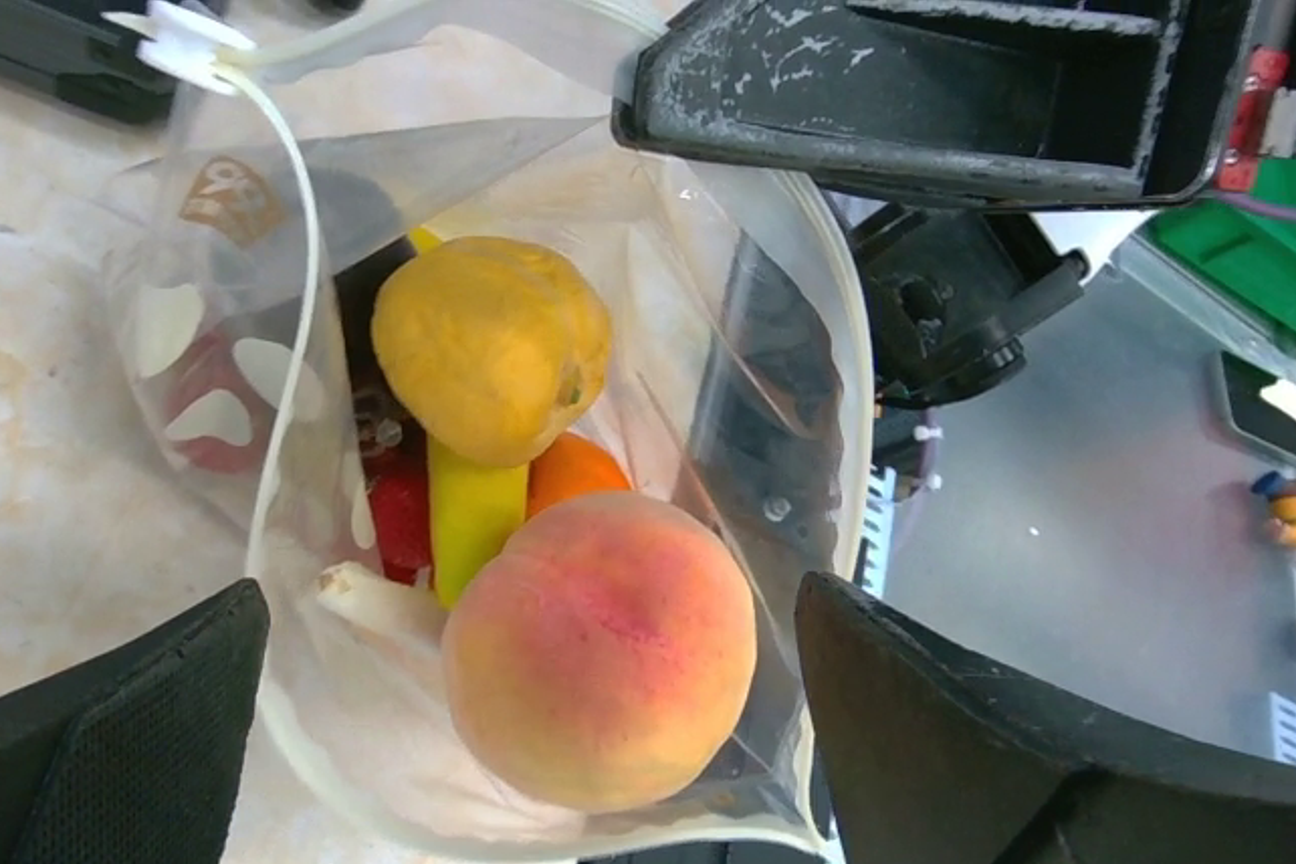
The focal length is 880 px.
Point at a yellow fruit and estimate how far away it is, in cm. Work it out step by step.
Position in the image: (489, 311)
Edge pixels: (419, 254), (568, 426)
Span in pixels = √((568 - 419)² + (426 - 254)²) = 228 px
Physical span ≈ 6.0 cm
Depth = focal length · physical span / span in pixels = 880 · 6.0 / 228 = 23.2 cm
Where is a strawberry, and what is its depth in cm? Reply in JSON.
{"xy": [400, 481], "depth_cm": 27.4}
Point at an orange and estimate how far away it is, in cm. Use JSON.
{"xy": [574, 471], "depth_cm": 27.0}
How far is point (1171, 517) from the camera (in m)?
0.597
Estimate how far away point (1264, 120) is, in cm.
13.0
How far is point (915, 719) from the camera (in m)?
0.103
